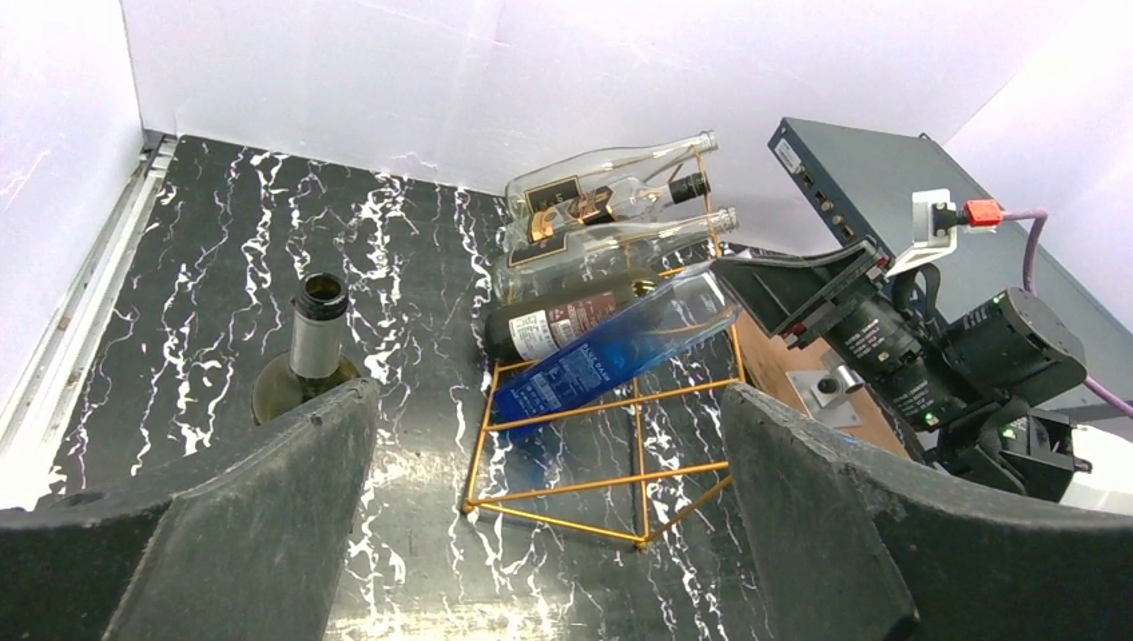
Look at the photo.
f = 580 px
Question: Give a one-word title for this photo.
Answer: Bottles

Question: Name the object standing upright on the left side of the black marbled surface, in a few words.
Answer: a dark green glass bottle

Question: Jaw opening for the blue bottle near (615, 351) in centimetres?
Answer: About 5.9 cm.

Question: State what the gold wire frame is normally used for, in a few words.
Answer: holding bottles

